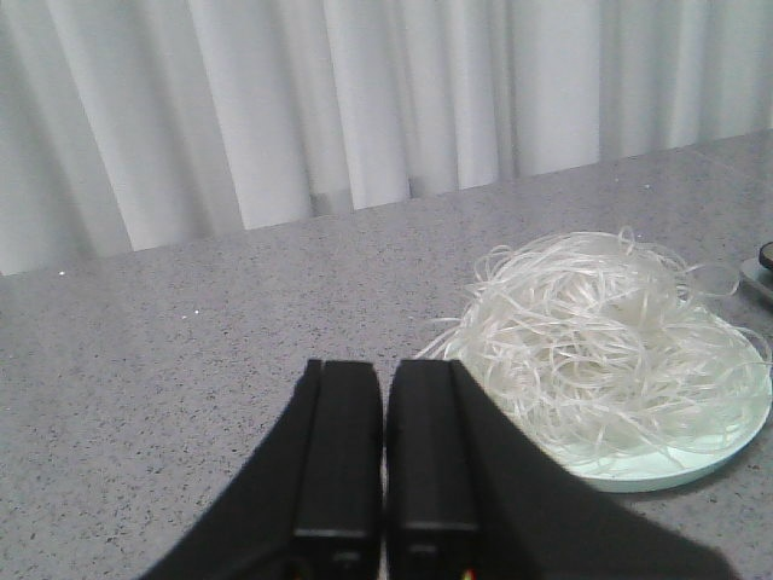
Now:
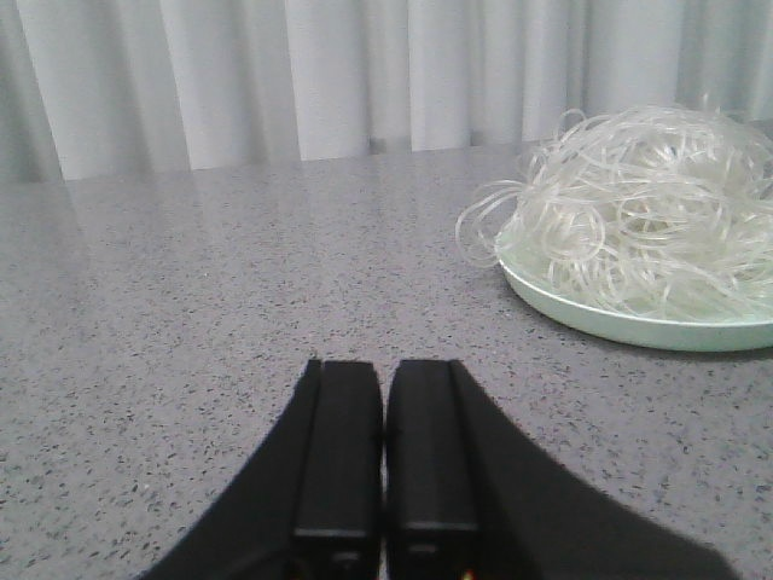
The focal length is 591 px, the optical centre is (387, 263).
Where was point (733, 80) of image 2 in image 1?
[651, 111]
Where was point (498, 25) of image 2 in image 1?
[425, 80]
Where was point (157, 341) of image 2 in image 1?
[129, 517]
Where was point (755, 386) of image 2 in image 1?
[679, 532]
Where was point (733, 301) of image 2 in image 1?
[657, 432]
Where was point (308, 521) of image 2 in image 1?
on the gripper
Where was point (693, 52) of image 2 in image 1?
[612, 89]
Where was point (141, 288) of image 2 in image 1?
[104, 438]
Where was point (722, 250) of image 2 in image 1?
[645, 393]
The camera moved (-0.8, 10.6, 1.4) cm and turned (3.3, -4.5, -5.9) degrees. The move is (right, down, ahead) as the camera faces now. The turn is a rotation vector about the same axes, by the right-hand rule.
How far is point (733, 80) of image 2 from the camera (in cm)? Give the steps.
Same point in image 1: (651, 111)
Lens distortion: small
Corrected for the turn = (651, 111) rotated by (-3.3, 4.5, 5.9) degrees = (718, 172)
Disparity in y = 172 − 80 = 92 px
Pixels from centre = 172 − 263 = -91 px
Depth = (focal length × move down − pixels from centre × move ahead) / disparity = (591 × 10.6 − (-91) × 1.4) / 92 = (6264.6 − (-127.4)) / 92 = 6392 / 92 = 69.5 cm
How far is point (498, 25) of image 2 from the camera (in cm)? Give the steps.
Same point in image 1: (425, 80)
Lens distortion: small
Corrected for the turn = (425, 80) rotated by (-3.3, 4.5, 5.9) degrees = (488, 122)
Disparity in y = 122 − 25 = 97 px
Pixels from centre = 122 − 263 = -141 px
Depth = (focal length × move down − pixels from centre × move ahead) / disparity = (591 × 10.6 − (-141) × 1.4) / 97 = (6264.6 − (-197.4)) / 97 = 6462 / 97 = 66.6 cm
